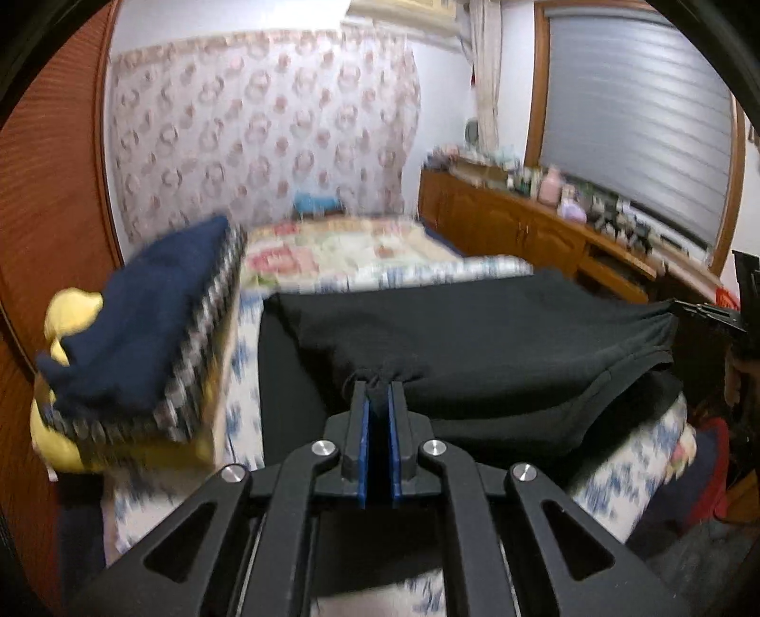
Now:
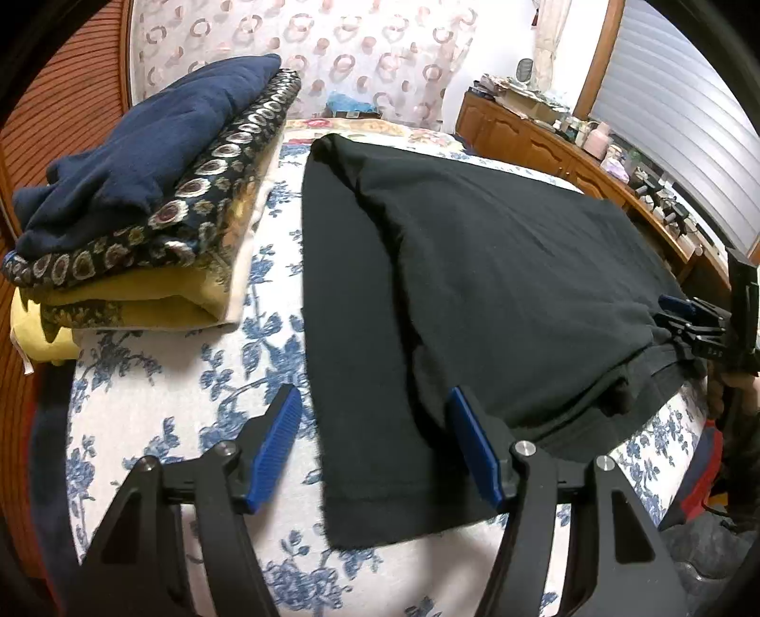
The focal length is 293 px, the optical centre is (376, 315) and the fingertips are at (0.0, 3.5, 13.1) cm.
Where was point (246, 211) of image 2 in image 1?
[214, 387]
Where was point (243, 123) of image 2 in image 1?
[199, 315]
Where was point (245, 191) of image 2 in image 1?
[211, 370]
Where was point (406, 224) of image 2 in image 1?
[338, 367]
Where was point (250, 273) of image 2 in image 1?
[226, 429]
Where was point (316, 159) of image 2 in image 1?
[268, 313]
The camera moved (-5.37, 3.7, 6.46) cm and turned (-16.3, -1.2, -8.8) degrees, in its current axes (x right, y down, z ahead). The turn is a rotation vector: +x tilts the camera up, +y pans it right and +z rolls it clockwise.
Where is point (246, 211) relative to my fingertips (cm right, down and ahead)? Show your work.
Match in image 1: (214, 387)
Lens distortion: too large to triangulate
Depth by eye ~ 14.5 cm
Right of the camera ~ -7.3 cm
Down from the camera ~ -5.8 cm
Offset = (right, down, depth) - fingertips = (-7.3, -5.8, 14.5) - (0.0, 3.5, 13.1) = (-7.3, -9.3, 1.4) cm
Is that point where the fingertips would close? no
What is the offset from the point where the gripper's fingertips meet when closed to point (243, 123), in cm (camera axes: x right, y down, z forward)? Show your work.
Match in image 1: (199, 315)
Lens distortion: too large to triangulate
Depth by eye ~ 14.0 cm
Right of the camera ~ -8.3 cm
Down from the camera ~ -12.0 cm
Offset = (right, down, depth) - fingertips = (-8.3, -12.0, 14.0) - (0.0, 3.5, 13.1) = (-8.3, -15.5, 0.9) cm
Is that point where the fingertips would close? no
